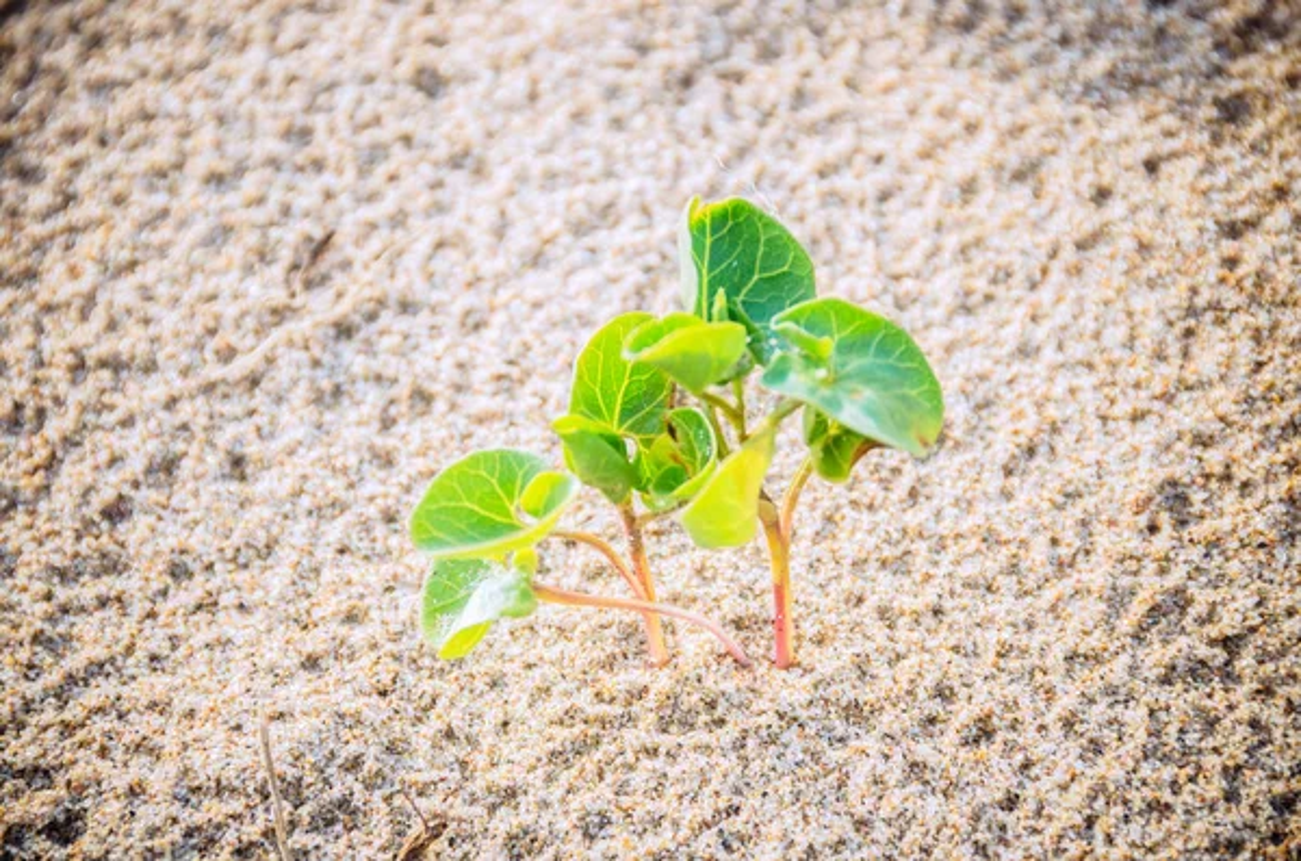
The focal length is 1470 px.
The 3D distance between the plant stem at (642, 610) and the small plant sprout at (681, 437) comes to 3.7 cm.
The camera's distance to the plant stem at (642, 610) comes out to 29.9 cm.
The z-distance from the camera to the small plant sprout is 29.0 cm.
